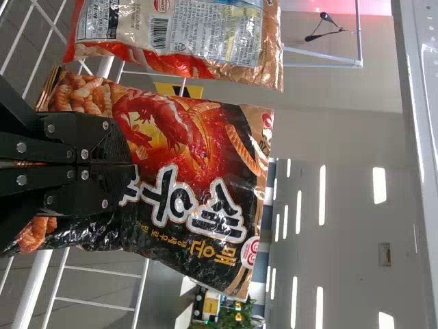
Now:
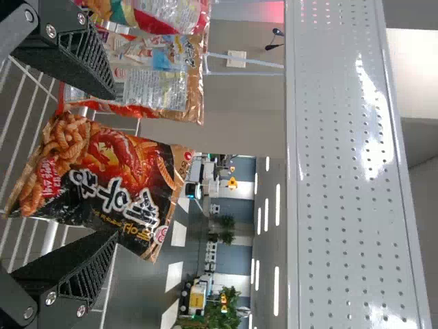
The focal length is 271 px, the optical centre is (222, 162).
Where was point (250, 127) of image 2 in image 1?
[283, 126]
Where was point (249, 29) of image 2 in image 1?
[286, 19]
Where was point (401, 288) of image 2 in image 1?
out of view
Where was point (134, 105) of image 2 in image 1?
[182, 53]
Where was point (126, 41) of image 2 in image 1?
out of view
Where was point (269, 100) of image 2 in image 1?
[308, 95]
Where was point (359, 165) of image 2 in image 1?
out of view
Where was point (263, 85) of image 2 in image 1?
[301, 79]
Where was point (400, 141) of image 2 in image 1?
out of view
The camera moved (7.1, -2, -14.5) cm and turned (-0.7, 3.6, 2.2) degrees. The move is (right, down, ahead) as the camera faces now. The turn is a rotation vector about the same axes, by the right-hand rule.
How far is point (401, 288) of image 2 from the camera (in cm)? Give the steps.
Match in image 1: out of view, so can't triangulate
Depth by eye ≈ 36.5 cm
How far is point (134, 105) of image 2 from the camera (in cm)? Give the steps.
Match in image 1: (182, 53)
Lens distortion: small
Corrected for the turn = (182, 53) rotated by (0.7, -3.6, -2.2) degrees = (160, 50)
Disparity in y = 50 - 105 = -55 px
Pixels from centre = 50 - 162 = -112 px
Depth = (focal length * move down - pixels from centre * move ahead) / disparity = (271 * (-2) - (-112) * (-14.5)) / (-55) = (-542 - 1624) / (-55) = -2166 / (-55) = 39.4 cm
